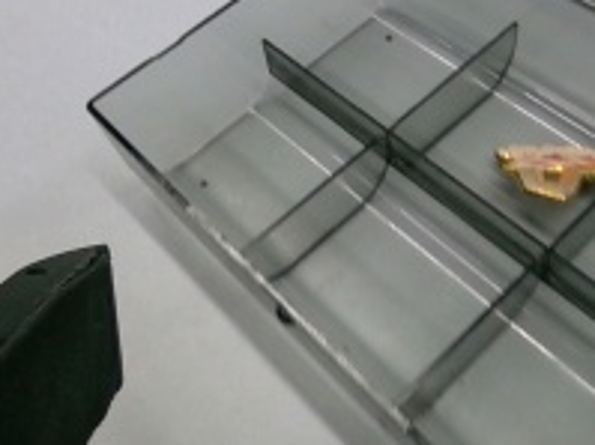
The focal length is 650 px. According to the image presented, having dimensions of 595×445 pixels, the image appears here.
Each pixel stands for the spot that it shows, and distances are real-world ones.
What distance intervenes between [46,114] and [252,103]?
0.085 m

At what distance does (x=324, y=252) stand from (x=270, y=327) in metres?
0.028

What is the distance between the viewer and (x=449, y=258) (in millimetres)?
193

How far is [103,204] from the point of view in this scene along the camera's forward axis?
232 mm

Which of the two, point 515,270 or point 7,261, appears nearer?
point 515,270

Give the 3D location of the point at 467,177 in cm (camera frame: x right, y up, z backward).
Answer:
(5.5, 1.4, -20.6)

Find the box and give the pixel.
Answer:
(315, 189)

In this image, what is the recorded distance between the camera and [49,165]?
24.6cm

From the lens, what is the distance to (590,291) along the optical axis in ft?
0.523

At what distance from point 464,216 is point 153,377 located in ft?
0.340

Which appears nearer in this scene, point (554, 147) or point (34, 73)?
point (554, 147)

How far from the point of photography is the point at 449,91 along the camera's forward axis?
0.662 feet

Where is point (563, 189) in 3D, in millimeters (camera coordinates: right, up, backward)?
(83, 10, -195)

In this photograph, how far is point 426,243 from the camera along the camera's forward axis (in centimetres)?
19.8

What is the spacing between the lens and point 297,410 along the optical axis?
182mm

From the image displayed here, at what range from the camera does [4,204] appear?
0.790 ft

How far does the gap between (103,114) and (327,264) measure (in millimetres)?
80
